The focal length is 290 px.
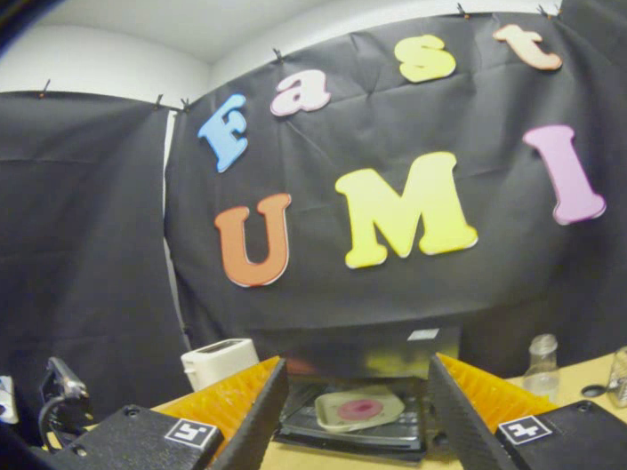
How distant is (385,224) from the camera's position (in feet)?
2.321

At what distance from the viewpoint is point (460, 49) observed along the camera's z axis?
63.6cm

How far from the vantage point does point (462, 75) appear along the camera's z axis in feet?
2.070

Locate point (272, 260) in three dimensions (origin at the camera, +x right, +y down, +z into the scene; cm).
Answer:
(-12.4, 8.7, 85.4)

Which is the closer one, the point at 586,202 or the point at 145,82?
the point at 586,202

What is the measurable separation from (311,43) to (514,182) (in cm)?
100.8

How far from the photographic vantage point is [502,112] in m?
0.571

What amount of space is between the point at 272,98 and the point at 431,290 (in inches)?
35.40

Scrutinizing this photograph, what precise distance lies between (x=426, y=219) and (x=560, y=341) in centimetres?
50.0

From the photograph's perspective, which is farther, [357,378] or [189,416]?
[357,378]

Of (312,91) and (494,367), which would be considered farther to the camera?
(312,91)

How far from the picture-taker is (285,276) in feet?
2.734

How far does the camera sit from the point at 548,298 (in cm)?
48.2

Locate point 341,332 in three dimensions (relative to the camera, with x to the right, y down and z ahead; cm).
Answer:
(7.0, 30.0, 73.1)

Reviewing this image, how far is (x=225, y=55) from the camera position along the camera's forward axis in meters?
1.671

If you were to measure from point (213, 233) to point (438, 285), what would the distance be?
76.6 centimetres

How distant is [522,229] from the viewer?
534 millimetres

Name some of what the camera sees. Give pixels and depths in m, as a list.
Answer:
- open oven (359, 417): 0.386 m
